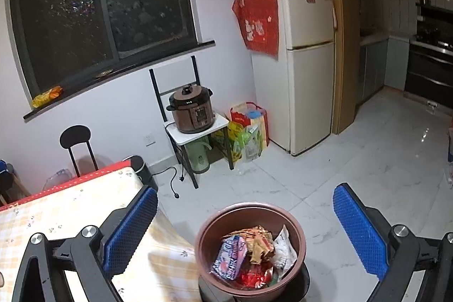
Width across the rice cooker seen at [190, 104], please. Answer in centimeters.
About 27.6 cm, judging by the image.
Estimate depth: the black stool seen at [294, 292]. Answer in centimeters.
I'd say 51.3 cm.
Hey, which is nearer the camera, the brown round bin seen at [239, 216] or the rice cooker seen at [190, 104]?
The brown round bin, it seems.
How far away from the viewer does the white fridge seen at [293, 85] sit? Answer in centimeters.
Its depth is about 140.5 cm.
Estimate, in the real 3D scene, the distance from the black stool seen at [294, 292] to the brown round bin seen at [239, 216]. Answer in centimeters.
I'd say 32.9 cm.
